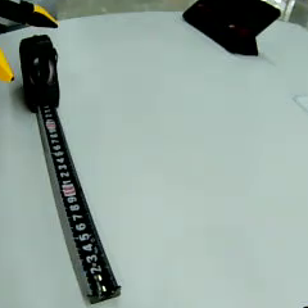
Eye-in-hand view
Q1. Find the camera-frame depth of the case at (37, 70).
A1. 12.0in.

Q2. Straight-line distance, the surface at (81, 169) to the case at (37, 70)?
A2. 5.7in.

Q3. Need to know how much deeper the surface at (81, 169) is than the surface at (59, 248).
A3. 2.4in.

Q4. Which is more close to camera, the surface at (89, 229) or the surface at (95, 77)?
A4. The surface at (89, 229).

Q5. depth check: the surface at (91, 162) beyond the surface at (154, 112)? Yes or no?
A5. No.

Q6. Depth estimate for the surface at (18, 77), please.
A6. 15.2in.

